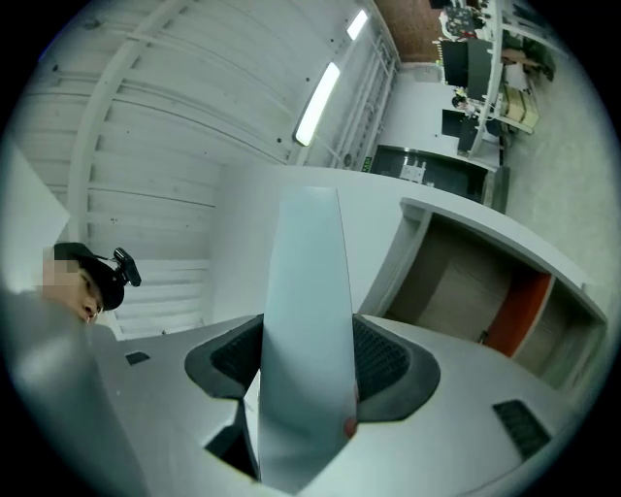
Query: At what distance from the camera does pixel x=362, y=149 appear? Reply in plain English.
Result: Pixel x=362, y=149 is at a depth of 2686 mm.
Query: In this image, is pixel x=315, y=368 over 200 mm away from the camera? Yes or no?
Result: no
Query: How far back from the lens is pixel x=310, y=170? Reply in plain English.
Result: Pixel x=310, y=170 sits 561 mm from the camera.
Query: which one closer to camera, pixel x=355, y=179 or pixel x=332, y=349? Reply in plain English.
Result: Between pixel x=332, y=349 and pixel x=355, y=179, the nearer to the camera turns out to be pixel x=332, y=349.
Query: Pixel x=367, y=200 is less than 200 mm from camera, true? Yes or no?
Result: no
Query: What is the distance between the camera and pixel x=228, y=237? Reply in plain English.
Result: The depth of pixel x=228, y=237 is 1026 mm.
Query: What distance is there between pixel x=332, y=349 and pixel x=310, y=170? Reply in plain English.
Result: Straight-line distance, pixel x=332, y=349 to pixel x=310, y=170: 611 mm.
